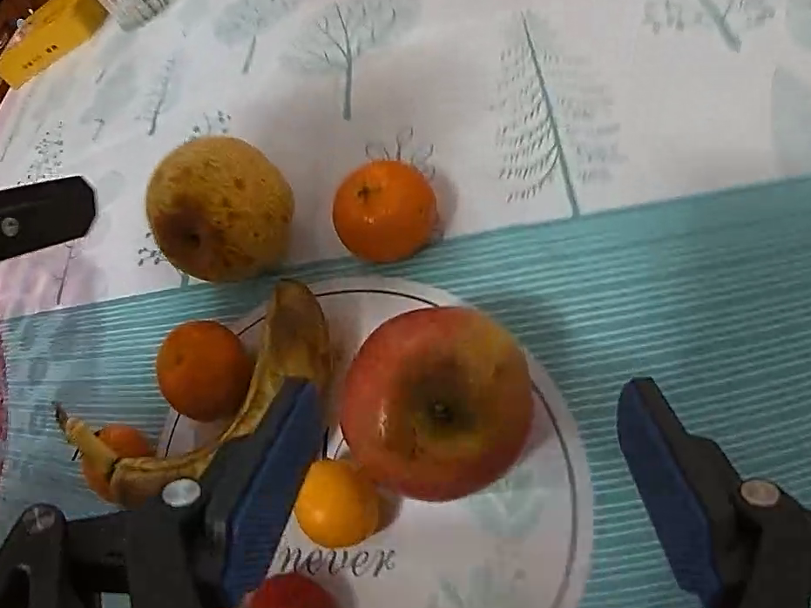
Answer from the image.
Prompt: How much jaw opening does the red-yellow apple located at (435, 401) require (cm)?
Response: I'd estimate 6.0 cm.

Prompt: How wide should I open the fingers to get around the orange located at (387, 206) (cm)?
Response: About 4.4 cm.

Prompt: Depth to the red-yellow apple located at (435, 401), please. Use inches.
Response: 6.0 in or so.

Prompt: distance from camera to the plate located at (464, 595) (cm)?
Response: It's roughly 16.7 cm from the lens.

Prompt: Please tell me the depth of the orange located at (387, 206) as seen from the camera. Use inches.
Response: Somewhere near 8.4 in.

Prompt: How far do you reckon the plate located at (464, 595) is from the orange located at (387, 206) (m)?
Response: My estimate is 0.156 m.

